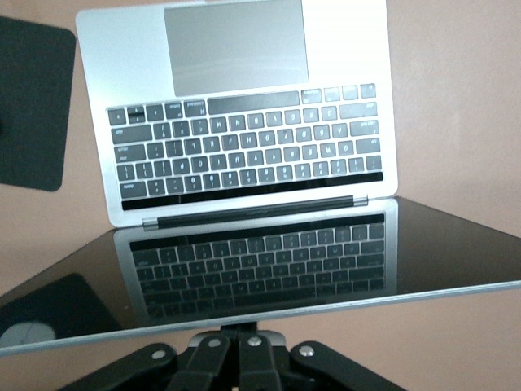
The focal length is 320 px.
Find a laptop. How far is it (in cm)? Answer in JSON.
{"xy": [238, 110], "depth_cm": 31.6}
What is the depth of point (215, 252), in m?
0.23
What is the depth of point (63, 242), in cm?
32.8
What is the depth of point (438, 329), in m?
0.36
